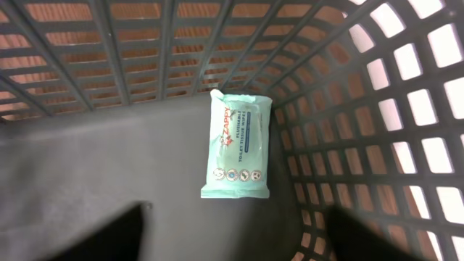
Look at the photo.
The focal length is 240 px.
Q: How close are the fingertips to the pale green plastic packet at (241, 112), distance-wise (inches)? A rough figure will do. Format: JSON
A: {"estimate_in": 8}
